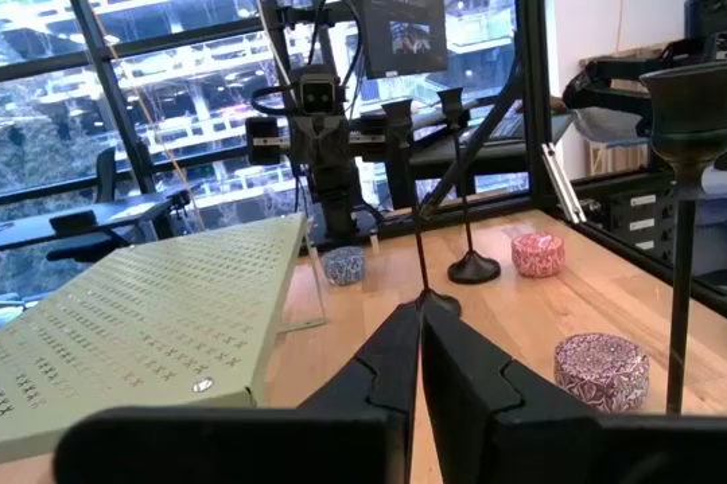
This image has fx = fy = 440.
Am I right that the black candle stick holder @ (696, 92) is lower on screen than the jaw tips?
Nope.

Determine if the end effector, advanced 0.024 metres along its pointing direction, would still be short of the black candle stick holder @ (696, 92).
yep

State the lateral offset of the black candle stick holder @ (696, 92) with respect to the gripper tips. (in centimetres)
9.2 centimetres to the right, roughly.

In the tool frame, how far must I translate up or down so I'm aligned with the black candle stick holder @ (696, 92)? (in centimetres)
Go 5.5 centimetres up.

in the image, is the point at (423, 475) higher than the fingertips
Nope.

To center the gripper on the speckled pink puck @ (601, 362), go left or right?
Right, judging by the image.

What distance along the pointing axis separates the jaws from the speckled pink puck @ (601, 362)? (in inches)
6.7 inches ahead.

